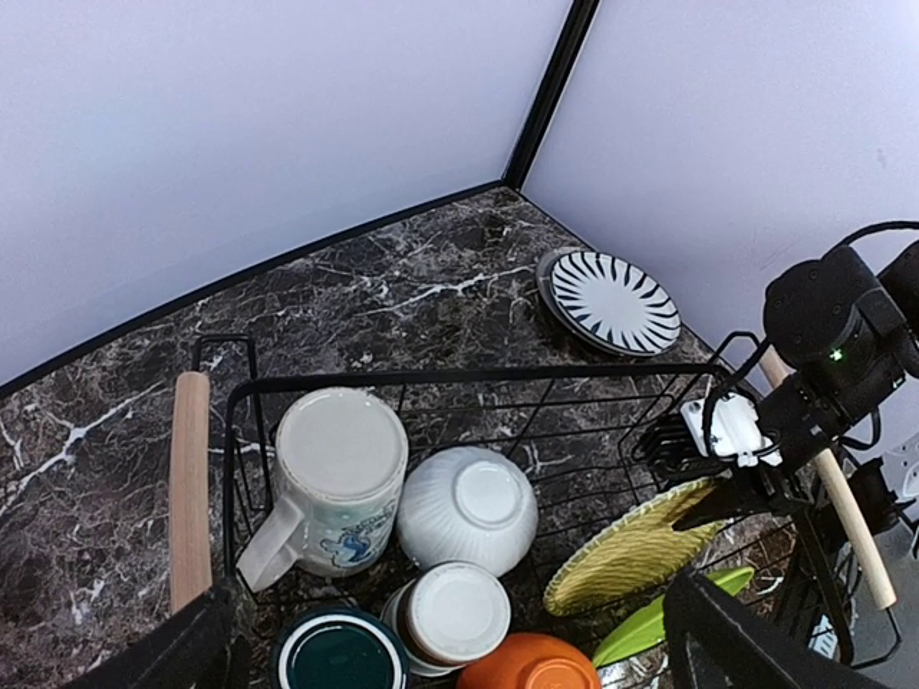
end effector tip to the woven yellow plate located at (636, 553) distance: 33.9 cm.
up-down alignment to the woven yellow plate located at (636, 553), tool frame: Down: 22.1 cm.
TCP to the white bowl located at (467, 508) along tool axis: 20.0 cm.
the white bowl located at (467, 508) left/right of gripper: Right.
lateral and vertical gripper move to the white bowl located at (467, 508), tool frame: Right: 1.1 cm, down: 15.6 cm.
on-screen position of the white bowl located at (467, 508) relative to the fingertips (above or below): Above.
